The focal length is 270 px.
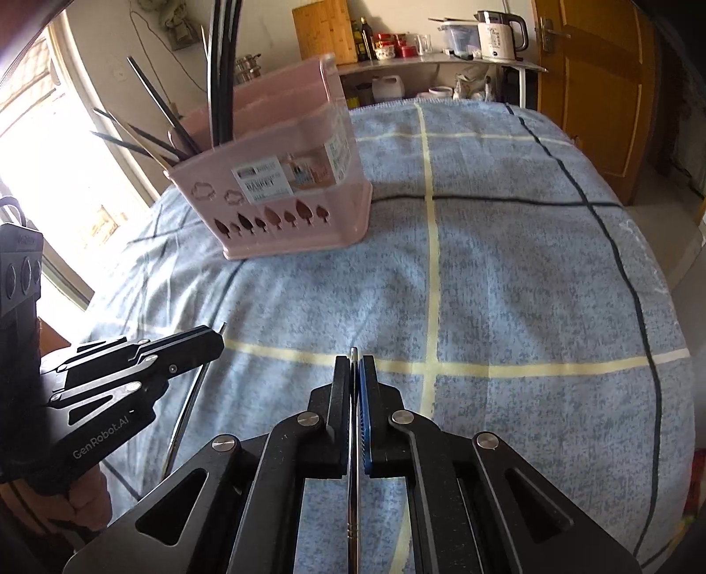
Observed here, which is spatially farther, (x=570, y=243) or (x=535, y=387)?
(x=570, y=243)

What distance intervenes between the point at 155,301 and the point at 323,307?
20.3 centimetres

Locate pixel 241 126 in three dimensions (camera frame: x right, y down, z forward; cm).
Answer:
(-8.8, -13.6, 17.5)

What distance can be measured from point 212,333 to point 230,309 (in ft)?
0.19

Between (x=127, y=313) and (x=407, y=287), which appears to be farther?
(x=127, y=313)

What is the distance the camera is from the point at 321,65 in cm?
12.8

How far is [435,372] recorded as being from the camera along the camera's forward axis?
0.14m

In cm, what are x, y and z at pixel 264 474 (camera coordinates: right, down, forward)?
(-2.2, 4.5, 5.5)

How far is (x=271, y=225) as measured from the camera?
8.39 inches

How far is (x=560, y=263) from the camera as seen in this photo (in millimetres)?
150

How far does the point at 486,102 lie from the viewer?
34.1cm

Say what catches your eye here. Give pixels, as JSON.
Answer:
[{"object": "kettle", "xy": [498, 35]}, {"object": "cutting board", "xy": [324, 31]}, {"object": "wooden door", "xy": [591, 88]}]

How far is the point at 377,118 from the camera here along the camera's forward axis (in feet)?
1.20

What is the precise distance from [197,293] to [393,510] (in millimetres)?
235

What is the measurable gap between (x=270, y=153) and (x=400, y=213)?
11.6 centimetres

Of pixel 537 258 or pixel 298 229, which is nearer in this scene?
pixel 537 258

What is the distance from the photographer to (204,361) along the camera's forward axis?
140 millimetres

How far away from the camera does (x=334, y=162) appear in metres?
0.17
